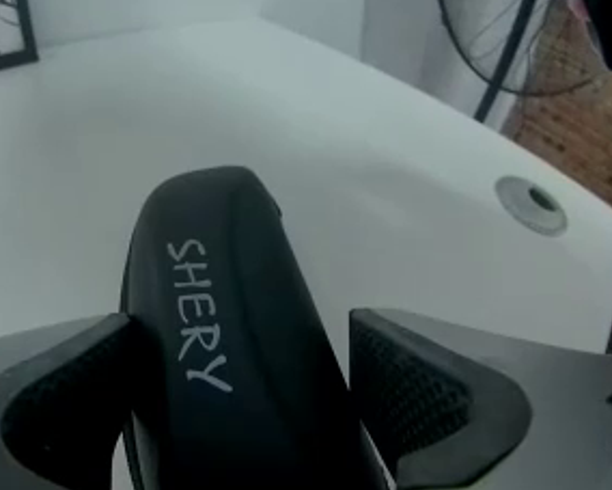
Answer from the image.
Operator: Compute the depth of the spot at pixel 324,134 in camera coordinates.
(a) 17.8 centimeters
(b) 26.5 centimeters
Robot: (b)
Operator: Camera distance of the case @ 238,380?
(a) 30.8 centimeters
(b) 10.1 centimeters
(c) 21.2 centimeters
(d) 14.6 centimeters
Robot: (b)
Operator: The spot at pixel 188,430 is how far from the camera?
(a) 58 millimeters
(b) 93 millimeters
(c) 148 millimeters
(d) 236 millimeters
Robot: (b)
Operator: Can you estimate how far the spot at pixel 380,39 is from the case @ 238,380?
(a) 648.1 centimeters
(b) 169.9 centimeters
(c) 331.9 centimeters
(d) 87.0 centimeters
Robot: (d)
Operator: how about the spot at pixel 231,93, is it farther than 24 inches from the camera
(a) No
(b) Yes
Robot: (a)
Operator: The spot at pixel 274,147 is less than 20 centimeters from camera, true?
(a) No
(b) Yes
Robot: (a)
